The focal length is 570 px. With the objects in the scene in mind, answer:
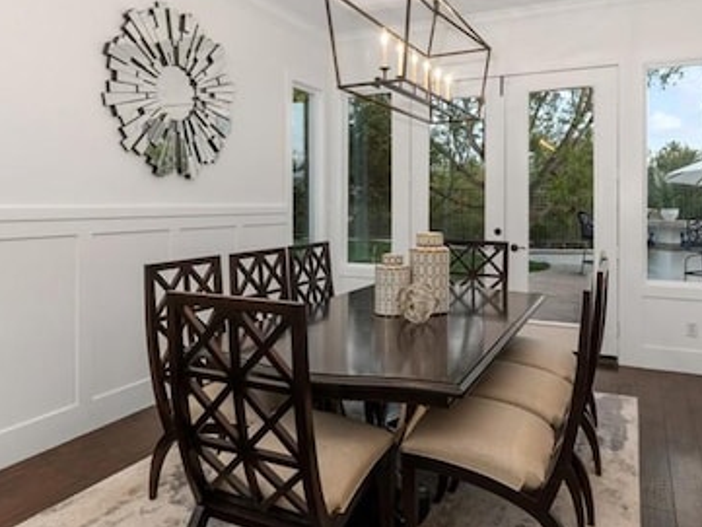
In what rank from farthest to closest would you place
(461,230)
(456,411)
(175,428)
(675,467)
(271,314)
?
(461,230) → (675,467) → (456,411) → (175,428) → (271,314)

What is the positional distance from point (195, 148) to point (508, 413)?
2.55 meters

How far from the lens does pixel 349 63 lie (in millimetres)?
5044

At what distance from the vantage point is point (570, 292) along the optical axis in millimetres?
4427

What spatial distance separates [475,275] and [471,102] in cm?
177

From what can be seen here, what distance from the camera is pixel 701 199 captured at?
3956mm

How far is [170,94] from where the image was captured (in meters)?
3.41

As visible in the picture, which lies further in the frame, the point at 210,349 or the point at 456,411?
the point at 456,411

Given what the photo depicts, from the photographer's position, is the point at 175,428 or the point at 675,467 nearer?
the point at 175,428

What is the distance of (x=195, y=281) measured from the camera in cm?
259

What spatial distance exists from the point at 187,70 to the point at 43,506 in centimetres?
242

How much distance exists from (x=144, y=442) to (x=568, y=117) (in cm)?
360

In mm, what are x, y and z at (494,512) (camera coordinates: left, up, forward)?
(-559, -948, 2299)

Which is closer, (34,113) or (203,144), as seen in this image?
(34,113)

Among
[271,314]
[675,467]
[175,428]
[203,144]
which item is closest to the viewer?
[271,314]

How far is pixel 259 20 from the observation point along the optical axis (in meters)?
4.14

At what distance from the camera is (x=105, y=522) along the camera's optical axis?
2.30m

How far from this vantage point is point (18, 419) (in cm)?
281

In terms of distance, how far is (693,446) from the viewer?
2862 millimetres

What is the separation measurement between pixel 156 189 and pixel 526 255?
2.80 m

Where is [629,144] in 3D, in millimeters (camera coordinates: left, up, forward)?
(-2038, 875, 4062)

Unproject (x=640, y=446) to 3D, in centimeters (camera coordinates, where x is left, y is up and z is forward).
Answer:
(-142, -88, 287)

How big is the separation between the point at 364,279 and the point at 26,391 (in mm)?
2906
